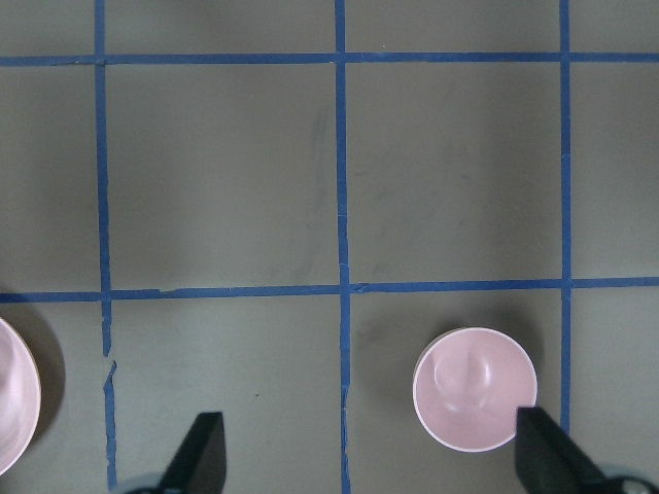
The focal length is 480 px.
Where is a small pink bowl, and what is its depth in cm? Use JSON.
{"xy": [475, 375], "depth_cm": 50.1}
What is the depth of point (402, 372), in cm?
50.4
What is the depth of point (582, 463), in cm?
11.3
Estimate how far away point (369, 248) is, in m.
0.49
